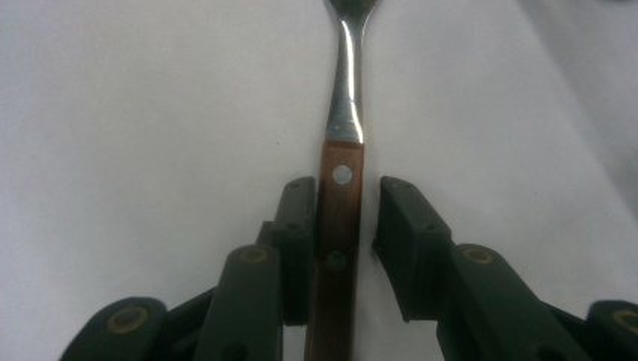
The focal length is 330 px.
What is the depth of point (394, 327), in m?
0.111
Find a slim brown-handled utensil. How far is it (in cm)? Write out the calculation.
Position in the image: (331, 324)
Edges: (319, 178), (361, 181)
Size in pixels = √((361 − 319)² + (181 − 178)²) = 42 px
Real size ≈ 1.1 cm
Distance = focal length × real size / size in pixels = 330 × 1.1 / 42 = 8.6 cm
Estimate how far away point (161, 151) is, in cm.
11.2
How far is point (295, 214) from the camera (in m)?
0.075
